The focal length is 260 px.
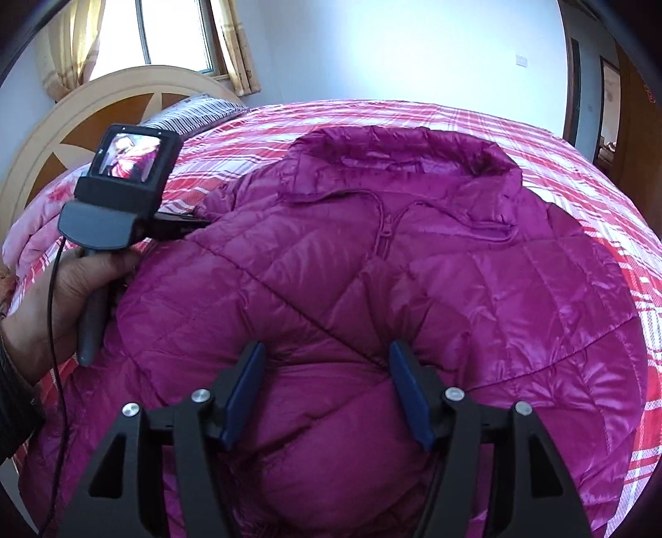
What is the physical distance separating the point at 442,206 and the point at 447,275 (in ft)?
0.248

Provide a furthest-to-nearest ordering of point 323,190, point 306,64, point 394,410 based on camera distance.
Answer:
point 306,64
point 323,190
point 394,410

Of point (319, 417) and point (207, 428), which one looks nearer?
point (207, 428)

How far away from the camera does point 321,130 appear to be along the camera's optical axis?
0.240 meters

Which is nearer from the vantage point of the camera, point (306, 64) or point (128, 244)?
point (128, 244)

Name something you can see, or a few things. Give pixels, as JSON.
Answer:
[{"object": "red plaid bed sheet", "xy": [586, 183]}, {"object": "doorway", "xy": [608, 116]}, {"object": "black cable", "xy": [54, 290]}]

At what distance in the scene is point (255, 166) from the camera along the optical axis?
34.2 cm

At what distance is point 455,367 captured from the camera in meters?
0.096

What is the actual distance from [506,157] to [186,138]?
3.517ft

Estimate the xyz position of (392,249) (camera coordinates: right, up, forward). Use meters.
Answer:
(0.044, 0.021, 0.158)

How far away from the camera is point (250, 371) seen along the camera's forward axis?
0.093 m

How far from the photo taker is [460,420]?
58 mm

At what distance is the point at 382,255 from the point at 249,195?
5.59 inches

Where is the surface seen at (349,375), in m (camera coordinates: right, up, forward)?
(0.011, -0.042, 0.109)

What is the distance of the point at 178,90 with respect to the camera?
884mm

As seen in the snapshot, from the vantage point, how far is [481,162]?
0.191 m

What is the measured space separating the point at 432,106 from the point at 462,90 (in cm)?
99.8

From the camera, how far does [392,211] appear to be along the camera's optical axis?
18.6 centimetres
